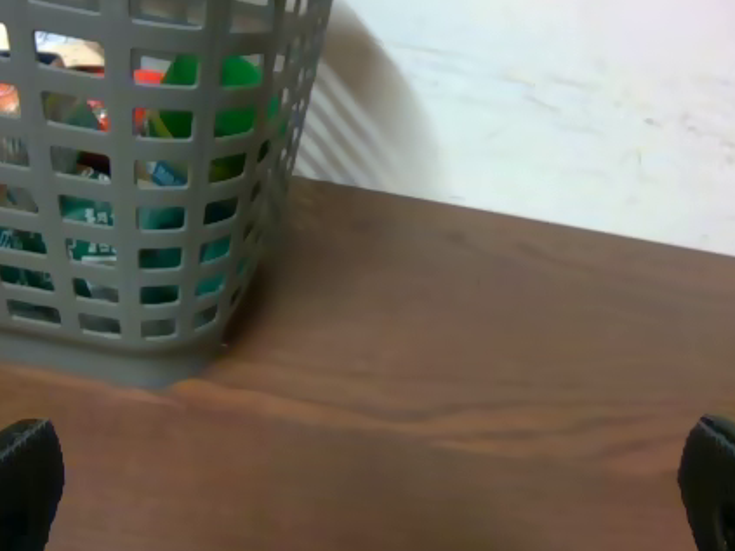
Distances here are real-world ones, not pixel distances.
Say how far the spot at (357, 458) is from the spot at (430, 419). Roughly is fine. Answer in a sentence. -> The distance of the spot at (357, 458) from the spot at (430, 419) is about 6 cm.
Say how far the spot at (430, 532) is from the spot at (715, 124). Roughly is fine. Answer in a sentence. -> The distance of the spot at (430, 532) from the spot at (715, 124) is about 52 cm.
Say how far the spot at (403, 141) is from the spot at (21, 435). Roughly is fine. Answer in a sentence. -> The distance of the spot at (403, 141) from the spot at (21, 435) is about 54 cm.
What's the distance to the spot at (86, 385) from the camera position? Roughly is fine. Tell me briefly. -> The spot at (86, 385) is at a depth of 32 cm.
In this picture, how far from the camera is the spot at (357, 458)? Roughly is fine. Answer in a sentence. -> In camera coordinates, the spot at (357, 458) has a depth of 31 cm.
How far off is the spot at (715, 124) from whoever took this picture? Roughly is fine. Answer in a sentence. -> Along the camera's viewing axis, the spot at (715, 124) is 57 cm out.
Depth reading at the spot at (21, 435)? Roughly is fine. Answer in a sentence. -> The camera is separated from the spot at (21, 435) by 9 cm.
